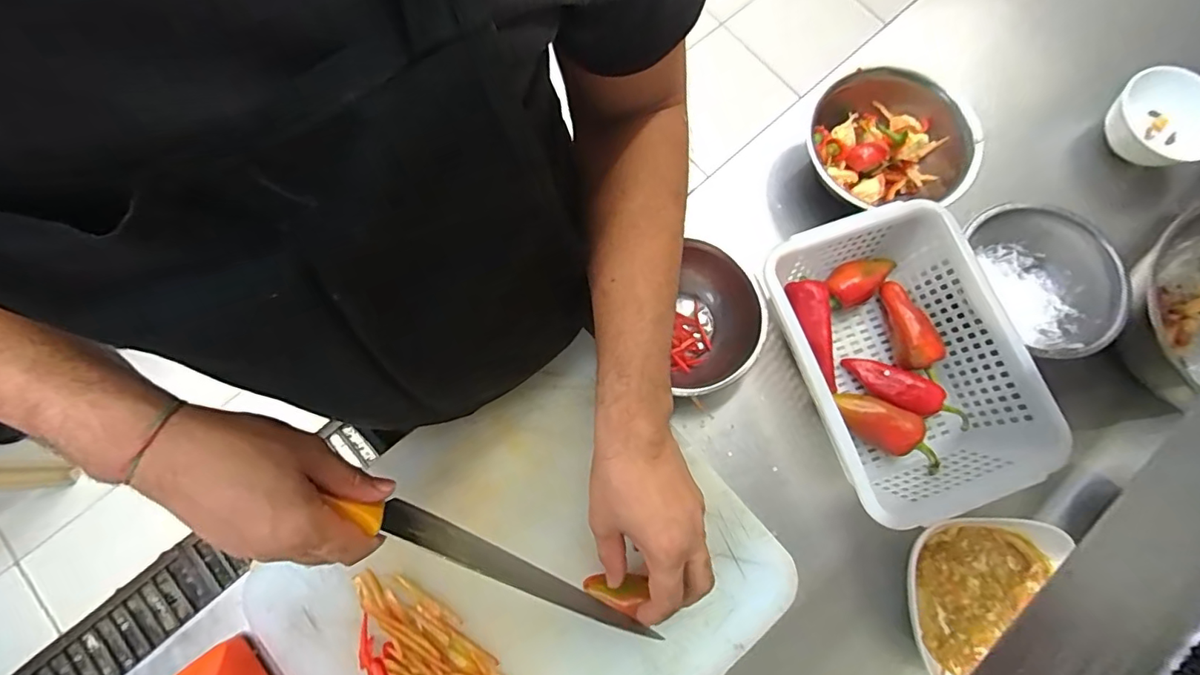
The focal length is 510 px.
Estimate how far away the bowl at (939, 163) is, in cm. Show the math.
Opposite edges: (807, 142), (983, 142)
Physical size ≈ 18.7 cm
Size in the image = 983 − 807 = 176 px
Distance = focal length × physical size / size in the image = 510 × 18.7 / 176 = 54.2 cm
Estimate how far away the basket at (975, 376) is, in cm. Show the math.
Opposite edges: (854, 214), (983, 506)
Physical size ≈ 30.7 cm
Size in the image = √((983 − 854)² + (506 − 214)²) = 319 px
Distance = focal length × physical size / size in the image = 510 × 30.7 / 319 = 49.1 cm
